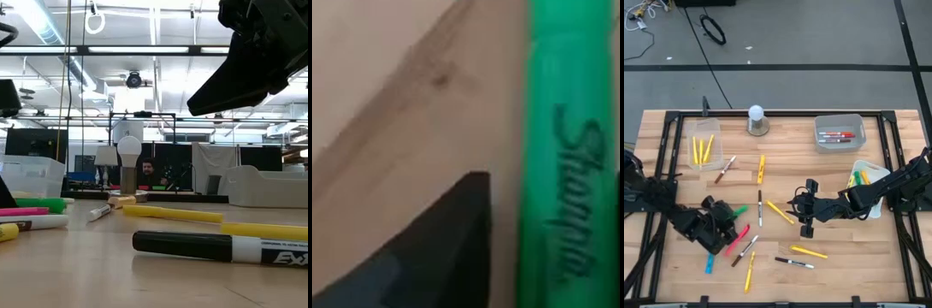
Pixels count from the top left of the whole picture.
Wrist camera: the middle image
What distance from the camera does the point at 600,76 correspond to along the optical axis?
9.6 cm

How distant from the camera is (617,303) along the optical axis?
9.1 centimetres

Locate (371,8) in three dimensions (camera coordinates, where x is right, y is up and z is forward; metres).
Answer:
(-0.018, 0.029, 0.114)

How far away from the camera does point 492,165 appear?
0.104 meters

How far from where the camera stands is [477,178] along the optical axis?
0.101 m

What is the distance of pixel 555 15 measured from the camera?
0.098m

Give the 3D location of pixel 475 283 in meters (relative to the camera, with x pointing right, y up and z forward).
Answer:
(0.002, -0.019, 0.088)

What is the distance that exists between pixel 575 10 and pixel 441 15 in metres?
0.028

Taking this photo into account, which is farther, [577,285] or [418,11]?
[418,11]

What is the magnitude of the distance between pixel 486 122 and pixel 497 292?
0.096 feet

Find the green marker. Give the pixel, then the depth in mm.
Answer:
(566, 114), 94 mm

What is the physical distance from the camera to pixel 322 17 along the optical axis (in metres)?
0.114

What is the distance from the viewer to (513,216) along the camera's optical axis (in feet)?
0.333

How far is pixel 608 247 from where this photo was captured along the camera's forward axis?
0.299 ft

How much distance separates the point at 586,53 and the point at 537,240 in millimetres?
31
